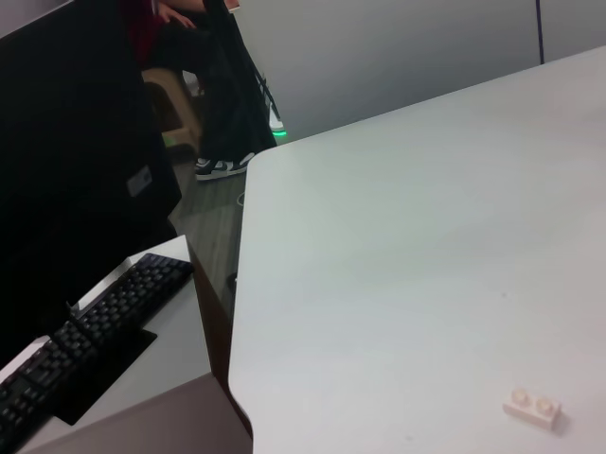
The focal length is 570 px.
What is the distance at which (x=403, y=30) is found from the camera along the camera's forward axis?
0.779 meters

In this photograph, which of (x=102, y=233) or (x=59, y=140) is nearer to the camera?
(x=59, y=140)

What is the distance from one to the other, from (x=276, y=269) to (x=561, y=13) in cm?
54.9

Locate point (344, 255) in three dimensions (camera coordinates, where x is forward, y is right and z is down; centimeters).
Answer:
(54.0, 3.4, 2.4)

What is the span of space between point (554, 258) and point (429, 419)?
172mm

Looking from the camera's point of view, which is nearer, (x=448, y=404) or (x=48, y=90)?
(x=448, y=404)

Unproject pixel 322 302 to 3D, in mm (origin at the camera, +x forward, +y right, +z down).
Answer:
(502, 12, 63)

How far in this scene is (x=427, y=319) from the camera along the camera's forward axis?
45.1cm

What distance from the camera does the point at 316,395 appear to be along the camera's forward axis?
1.404ft

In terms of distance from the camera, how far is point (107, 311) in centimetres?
87.9

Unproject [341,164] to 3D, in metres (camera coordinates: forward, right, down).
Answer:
(0.672, 0.038, -0.078)

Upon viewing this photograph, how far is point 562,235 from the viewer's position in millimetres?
477

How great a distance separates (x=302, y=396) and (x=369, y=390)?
5.2 centimetres

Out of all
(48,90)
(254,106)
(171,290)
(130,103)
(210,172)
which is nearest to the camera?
(48,90)

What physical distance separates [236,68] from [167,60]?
46.00 inches

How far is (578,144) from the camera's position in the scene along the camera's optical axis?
22.30 inches

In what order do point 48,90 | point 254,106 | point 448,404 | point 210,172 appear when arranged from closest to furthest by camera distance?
point 448,404 → point 48,90 → point 254,106 → point 210,172

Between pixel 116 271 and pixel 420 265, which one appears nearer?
pixel 420 265

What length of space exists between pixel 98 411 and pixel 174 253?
306 mm

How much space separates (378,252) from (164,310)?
47.3 centimetres

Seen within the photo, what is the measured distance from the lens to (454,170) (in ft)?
1.947

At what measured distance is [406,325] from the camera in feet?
1.484

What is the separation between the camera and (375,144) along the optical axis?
684 mm
